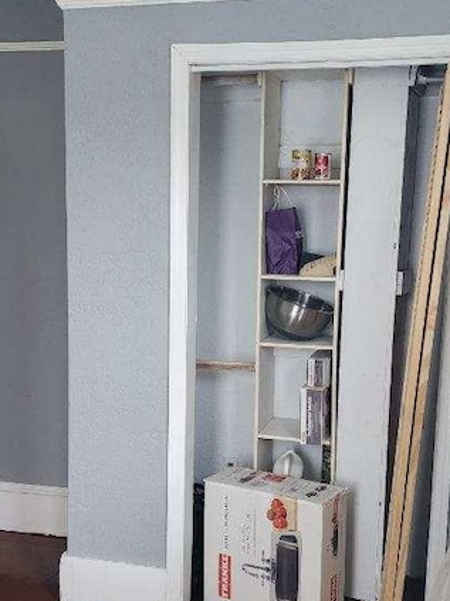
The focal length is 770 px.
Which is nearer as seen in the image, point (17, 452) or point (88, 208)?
point (88, 208)

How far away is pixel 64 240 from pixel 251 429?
127 centimetres

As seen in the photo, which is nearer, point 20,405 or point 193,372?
point 193,372

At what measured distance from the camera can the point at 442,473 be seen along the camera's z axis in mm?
2717

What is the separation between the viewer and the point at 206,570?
3.11m

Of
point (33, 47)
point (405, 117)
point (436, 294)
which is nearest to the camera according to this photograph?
point (436, 294)

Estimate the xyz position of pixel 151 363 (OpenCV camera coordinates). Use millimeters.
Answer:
(-287, 244, 2978)

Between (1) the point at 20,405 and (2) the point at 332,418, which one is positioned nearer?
(2) the point at 332,418

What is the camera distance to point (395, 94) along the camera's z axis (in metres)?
3.03

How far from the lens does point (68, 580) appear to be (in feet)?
10.3

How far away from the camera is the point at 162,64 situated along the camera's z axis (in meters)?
2.88

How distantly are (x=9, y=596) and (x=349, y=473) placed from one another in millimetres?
1542

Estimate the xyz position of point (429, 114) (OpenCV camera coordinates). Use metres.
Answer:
(0.86, -0.78, 3.32)

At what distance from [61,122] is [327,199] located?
1302mm

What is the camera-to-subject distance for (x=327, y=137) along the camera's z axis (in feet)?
11.2

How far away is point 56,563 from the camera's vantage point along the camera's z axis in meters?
3.54

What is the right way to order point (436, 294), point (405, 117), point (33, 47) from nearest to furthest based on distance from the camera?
point (436, 294), point (405, 117), point (33, 47)

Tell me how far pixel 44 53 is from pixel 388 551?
105 inches

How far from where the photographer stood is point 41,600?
3.19 m

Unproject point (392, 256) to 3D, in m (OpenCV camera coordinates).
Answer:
(0.66, -0.17, 3.07)

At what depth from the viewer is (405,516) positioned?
8.51 ft

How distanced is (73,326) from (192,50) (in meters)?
1.13

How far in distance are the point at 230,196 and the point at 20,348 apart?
1.29 m
